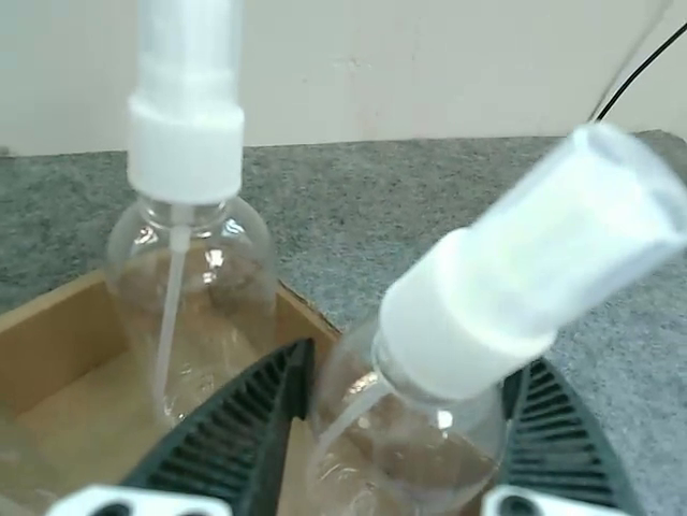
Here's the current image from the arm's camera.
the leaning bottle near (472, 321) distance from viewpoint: 3 in.
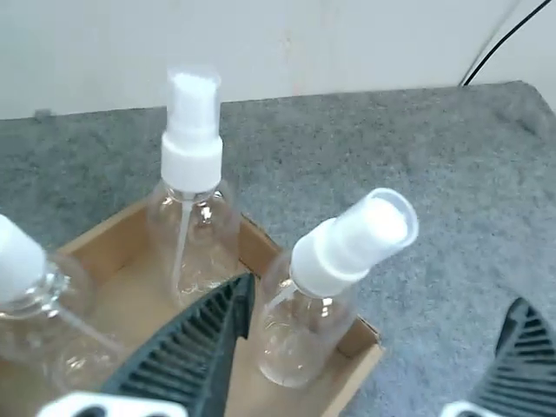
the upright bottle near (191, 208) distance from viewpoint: 6 in.
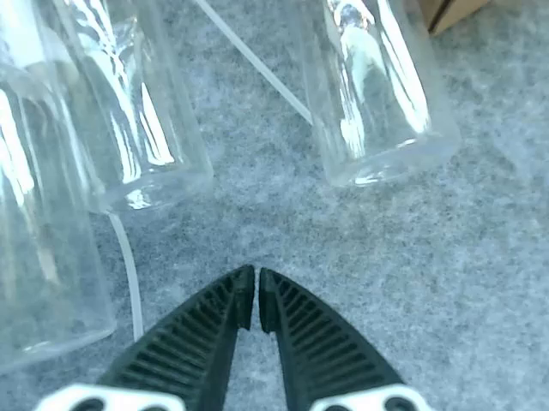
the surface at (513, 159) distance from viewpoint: 6 in.
